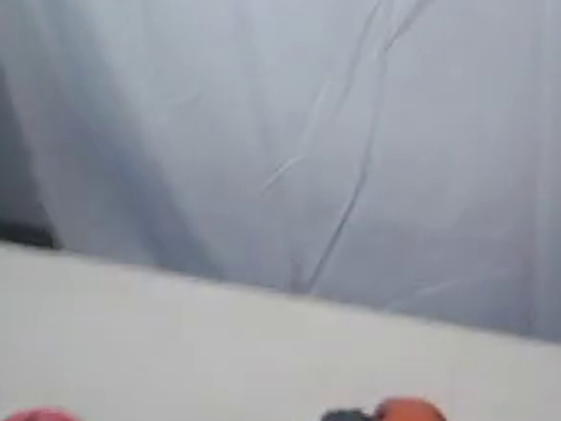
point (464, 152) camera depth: 81.7 cm.
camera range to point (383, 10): 81.1 cm.
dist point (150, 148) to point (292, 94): 19.8 cm.
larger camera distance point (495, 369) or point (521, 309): Point (521, 309).
